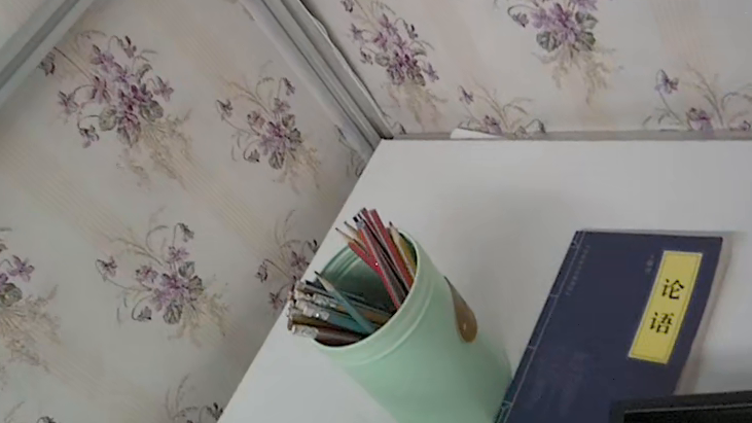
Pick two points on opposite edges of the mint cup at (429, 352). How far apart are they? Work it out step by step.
Actual size: about 9.8 cm
Opposite edges: (382, 405), (471, 308)
Size in the image = sqrt((471 - 382)^2 + (405 - 308)^2) = 132 px
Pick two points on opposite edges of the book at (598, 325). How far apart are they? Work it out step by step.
Actual size: about 12.0 cm
Opposite edges: (544, 304), (686, 360)
Size in the image = sqrt((686 - 544)^2 + (360 - 304)^2) = 153 px
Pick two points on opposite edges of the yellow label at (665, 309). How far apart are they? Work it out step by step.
Actual size: about 8.8 cm
Opposite edges: (648, 361), (685, 253)
Size in the image = sqrt((685 - 648)^2 + (361 - 253)^2) = 114 px
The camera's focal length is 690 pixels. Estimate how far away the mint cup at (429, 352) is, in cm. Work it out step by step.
Distance from the camera = focal length * actual size / size in the image = 690 * 9.8 / 132 = 51.2 cm
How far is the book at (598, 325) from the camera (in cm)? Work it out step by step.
Distance from the camera = focal length * actual size / size in the image = 690 * 12.0 / 153 = 54.1 cm
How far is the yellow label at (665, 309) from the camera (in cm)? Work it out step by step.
Distance from the camera = focal length * actual size / size in the image = 690 * 8.8 / 114 = 53.3 cm
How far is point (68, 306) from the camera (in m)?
0.711
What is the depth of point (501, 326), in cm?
62.4
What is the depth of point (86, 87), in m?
0.711
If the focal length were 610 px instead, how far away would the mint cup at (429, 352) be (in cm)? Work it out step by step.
Distance from the camera = focal length * actual size / size in the image = 610 * 9.8 / 132 = 45.3 cm
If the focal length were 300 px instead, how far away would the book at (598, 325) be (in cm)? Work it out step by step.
Distance from the camera = focal length * actual size / size in the image = 300 * 12.0 / 153 = 23.5 cm
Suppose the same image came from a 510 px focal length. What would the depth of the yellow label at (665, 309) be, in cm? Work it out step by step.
Distance from the camera = focal length * actual size / size in the image = 510 * 8.8 / 114 = 39.4 cm
